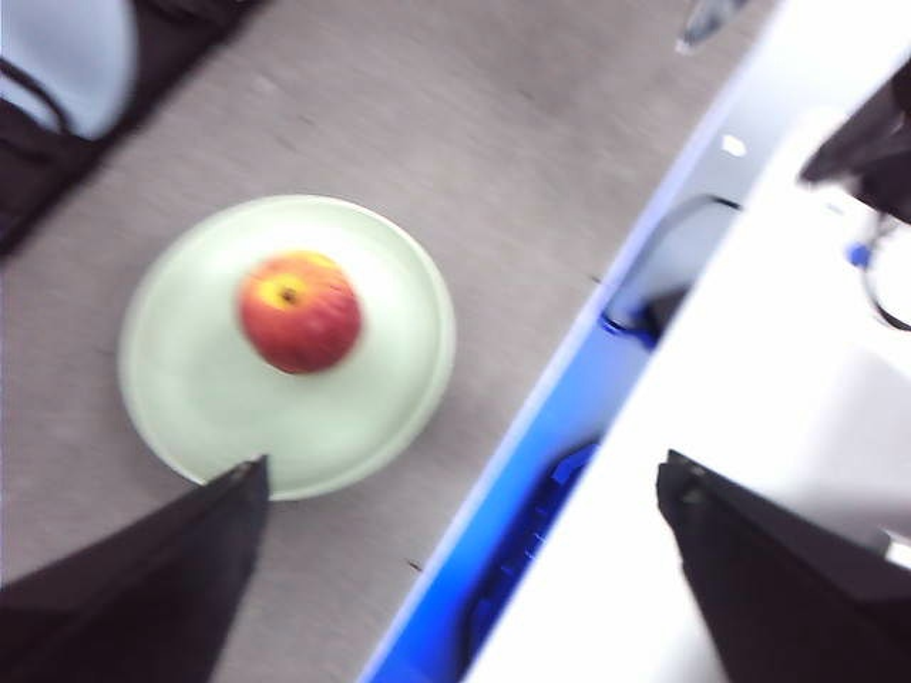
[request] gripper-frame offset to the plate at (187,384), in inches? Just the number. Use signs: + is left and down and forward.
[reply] [7.0, 3.9, 10.4]
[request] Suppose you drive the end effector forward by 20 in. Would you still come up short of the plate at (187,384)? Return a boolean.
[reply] False
